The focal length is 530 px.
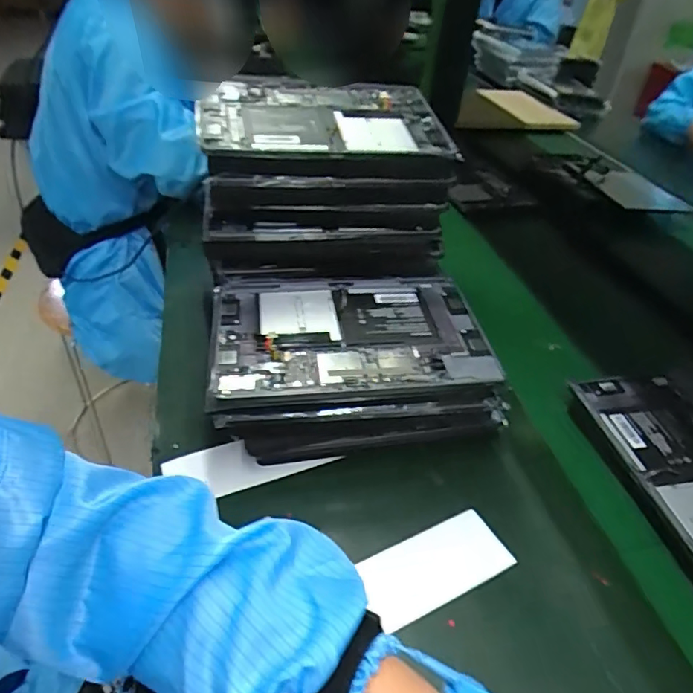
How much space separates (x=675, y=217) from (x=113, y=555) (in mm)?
1071

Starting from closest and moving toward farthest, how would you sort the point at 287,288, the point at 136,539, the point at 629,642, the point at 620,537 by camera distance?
the point at 136,539, the point at 629,642, the point at 620,537, the point at 287,288

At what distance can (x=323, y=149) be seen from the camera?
50.4 cm

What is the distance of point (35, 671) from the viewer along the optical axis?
17.60 inches

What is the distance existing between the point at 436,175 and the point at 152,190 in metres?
0.553

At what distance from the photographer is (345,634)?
24.4 centimetres

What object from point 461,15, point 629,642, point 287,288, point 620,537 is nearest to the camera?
point 629,642

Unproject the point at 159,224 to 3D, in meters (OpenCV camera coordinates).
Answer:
(-0.352, -0.230, 0.991)

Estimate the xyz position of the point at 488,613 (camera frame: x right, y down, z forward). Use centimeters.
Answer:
(10.9, 20.6, 40.6)

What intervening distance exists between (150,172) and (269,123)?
36.7 cm

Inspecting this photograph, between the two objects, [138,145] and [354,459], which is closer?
[354,459]

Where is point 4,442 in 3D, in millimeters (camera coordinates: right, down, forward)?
(-170, 48, 262)

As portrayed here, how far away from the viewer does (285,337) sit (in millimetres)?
489

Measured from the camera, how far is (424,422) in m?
0.498

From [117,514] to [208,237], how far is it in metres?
0.324

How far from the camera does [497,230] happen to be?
894mm

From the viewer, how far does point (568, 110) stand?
151.1cm

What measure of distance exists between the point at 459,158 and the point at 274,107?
199 millimetres

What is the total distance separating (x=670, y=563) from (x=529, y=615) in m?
0.133

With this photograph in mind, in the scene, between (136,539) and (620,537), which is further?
(620,537)

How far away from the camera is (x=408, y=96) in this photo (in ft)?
2.050

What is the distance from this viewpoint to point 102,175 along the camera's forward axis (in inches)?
33.50

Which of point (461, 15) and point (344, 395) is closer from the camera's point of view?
point (344, 395)
